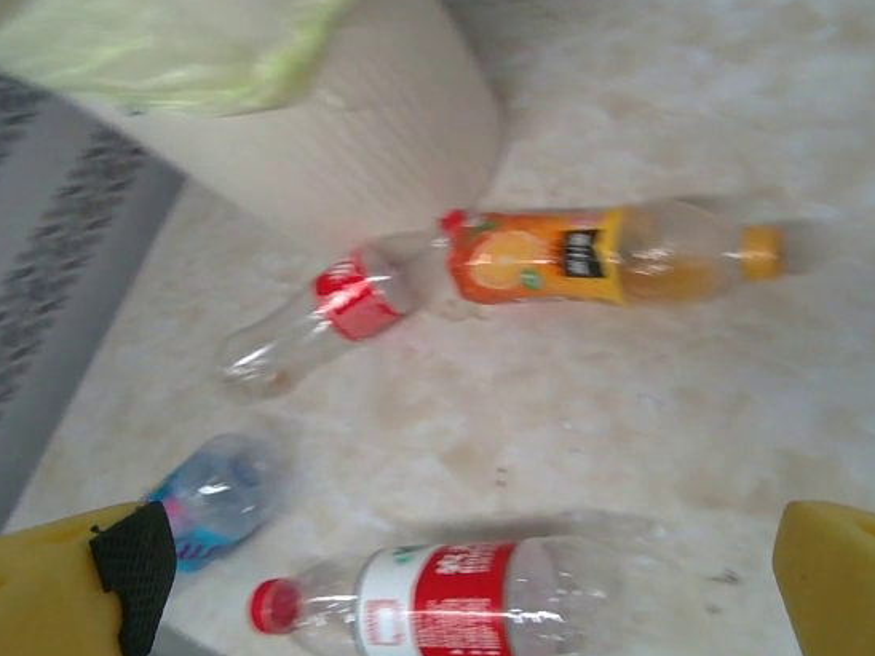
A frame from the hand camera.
To slide the orange-label bottle at pixel <510, 256> toward the gold-brown cap at pixel <762, 260>, which way do I push it, left or right, from the camera's view? Answer in JSON.
Answer:
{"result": "right"}
Would sliding the gold-brown cap at pixel <762, 260> a little leftward in the image bring it nearer to the red-and-white bottle at pixel <530, 604>? Answer in JSON.
Answer:
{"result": "yes"}
Starting above the orange-label bottle at pixel <510, 256>, does the gripper need to move right in the image to reach the orange juice bottle at pixel <669, 249>? Answer in JSON.
Answer:
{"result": "yes"}
After rotating the photo 90 degrees clockwise, is the orange juice bottle at pixel <669, 249> lower or higher than the red-and-white bottle at pixel <530, 604>? Answer in JSON.
Answer:
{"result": "lower"}
